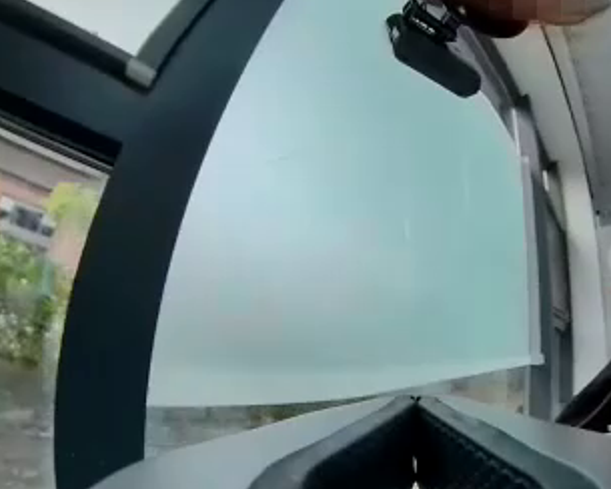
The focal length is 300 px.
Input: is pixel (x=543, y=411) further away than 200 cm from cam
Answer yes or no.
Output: no
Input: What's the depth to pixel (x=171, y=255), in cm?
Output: 29.9 cm
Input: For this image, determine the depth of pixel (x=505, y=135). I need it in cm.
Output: 142.4 cm
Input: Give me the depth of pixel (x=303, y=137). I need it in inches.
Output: 21.9 in
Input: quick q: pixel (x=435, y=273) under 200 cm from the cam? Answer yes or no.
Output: yes
